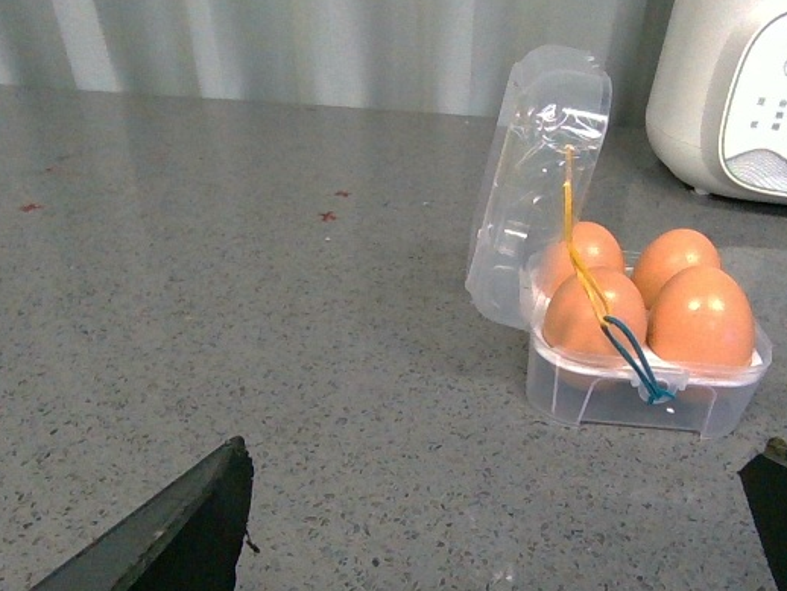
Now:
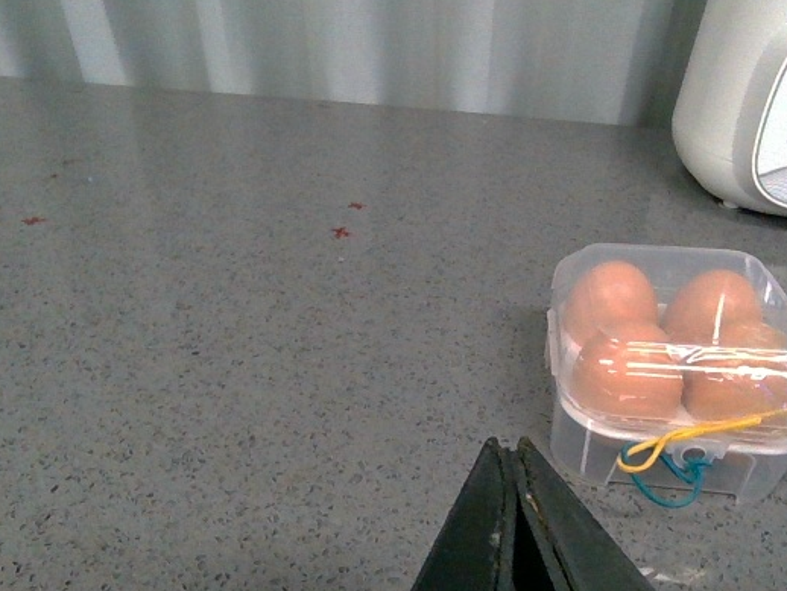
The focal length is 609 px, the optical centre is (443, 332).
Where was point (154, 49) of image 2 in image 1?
[145, 56]
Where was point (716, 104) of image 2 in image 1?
[684, 94]
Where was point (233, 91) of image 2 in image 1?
[223, 96]
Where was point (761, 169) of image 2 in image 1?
[728, 153]
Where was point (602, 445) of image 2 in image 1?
[572, 387]
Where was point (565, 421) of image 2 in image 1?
[539, 368]
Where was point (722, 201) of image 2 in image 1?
[693, 188]
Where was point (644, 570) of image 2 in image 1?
[613, 494]
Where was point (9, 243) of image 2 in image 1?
[6, 227]
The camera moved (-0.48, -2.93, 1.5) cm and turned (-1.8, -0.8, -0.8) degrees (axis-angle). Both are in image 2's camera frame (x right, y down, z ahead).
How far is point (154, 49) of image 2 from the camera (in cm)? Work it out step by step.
Match in image 1: (145, 56)
Lens distortion: small
Corrected for the turn = (145, 56) rotated by (1.8, 0.8, 0.8) degrees = (155, 30)
Disparity in y = 30 - 49 = -19 px
Pixels from centre = 30 - 332 = -302 px
Depth = (focal length · move down - pixels from centre · move ahead) / disparity = (609 · (-2.93) - (-302) · 1.5) / (-19) = (-1784.37 - (-453)) / (-19) = -1331.37 / (-19) = 70.1 cm
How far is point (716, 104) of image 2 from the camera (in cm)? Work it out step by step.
Match in image 1: (684, 94)
Lens distortion: small
Corrected for the turn = (684, 94) rotated by (1.8, 0.8, 0.8) degrees = (701, 74)
Disparity in y = 74 - 104 = -30 px
Pixels from centre = 74 - 332 = -258 px
Depth = (focal length · move down - pixels from centre · move ahead) / disparity = (609 · (-2.93) - (-258) · 1.5) / (-30) = (-1784.37 - (-387)) / (-30) = -1397.37 / (-30) = 46.6 cm
